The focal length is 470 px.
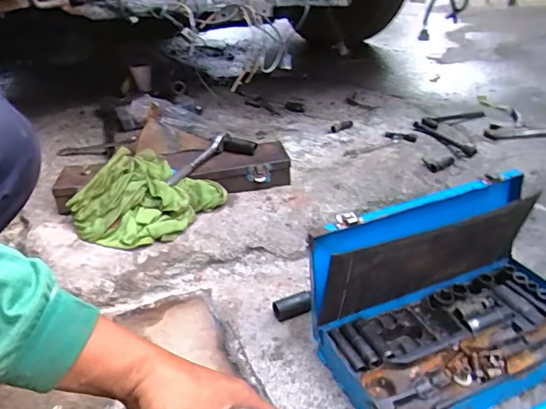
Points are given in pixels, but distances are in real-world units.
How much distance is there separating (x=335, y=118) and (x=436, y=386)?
2.971 ft

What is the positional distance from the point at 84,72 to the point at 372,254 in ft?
4.886

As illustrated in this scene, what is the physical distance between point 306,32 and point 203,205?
5.555ft

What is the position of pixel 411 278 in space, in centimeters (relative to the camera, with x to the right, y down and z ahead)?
(17.3, 9.2, 58.0)

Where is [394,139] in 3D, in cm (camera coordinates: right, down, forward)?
(29.3, -15.7, 112.2)

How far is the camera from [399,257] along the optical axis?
524 millimetres

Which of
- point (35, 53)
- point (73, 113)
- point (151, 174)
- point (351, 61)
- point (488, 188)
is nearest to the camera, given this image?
point (488, 188)

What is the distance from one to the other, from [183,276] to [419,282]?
0.342 metres

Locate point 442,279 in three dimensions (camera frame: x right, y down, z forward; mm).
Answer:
(225, 99, 617)

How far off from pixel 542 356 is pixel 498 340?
0.047 metres

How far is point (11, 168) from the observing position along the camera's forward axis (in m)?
0.379

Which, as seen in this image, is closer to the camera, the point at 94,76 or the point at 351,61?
the point at 94,76

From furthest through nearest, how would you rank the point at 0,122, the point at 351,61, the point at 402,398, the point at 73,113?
1. the point at 351,61
2. the point at 73,113
3. the point at 402,398
4. the point at 0,122

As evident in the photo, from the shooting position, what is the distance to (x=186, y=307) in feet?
2.115

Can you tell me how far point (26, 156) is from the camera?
389mm

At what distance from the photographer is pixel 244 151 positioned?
0.914 m

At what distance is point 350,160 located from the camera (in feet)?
3.320

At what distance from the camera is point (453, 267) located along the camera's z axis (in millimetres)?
608

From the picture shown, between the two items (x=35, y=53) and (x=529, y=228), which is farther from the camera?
(x=35, y=53)

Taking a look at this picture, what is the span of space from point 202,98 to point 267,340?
0.960 m

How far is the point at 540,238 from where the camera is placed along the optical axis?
2.623ft

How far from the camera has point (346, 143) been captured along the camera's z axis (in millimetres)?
1117
